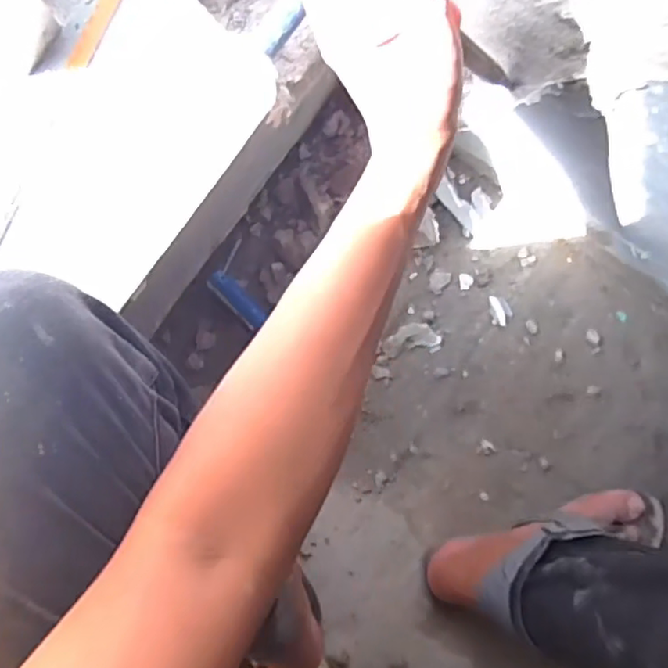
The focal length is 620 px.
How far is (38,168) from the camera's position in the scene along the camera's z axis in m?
0.38

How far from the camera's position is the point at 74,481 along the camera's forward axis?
10.45 inches

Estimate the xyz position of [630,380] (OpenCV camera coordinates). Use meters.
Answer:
(0.314, 0.049, 0.698)

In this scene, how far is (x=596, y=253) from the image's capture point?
688 mm

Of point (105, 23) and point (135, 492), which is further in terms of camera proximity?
point (105, 23)

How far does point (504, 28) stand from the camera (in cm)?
45.5

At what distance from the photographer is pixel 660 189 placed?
50.3 centimetres

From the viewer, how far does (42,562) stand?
262mm

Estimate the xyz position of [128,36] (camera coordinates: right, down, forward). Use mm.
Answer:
(-133, -193, 382)

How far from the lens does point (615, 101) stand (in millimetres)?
442

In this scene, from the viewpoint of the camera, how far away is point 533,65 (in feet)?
1.54

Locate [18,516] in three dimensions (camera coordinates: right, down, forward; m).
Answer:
(-0.136, 0.079, 0.255)

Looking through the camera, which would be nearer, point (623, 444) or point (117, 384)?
point (117, 384)

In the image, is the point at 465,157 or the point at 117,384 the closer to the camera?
the point at 117,384

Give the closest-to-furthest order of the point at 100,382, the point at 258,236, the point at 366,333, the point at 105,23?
1. the point at 100,382
2. the point at 366,333
3. the point at 105,23
4. the point at 258,236

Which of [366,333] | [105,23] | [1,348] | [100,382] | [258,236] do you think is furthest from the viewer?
[258,236]

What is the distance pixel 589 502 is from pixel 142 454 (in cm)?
53.9

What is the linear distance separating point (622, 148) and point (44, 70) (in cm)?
41.8

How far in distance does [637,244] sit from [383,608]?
453mm

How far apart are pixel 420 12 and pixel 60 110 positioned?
23.1 cm

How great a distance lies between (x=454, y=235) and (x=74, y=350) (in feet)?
1.58

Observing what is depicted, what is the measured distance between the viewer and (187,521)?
267mm

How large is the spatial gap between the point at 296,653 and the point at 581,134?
491 millimetres
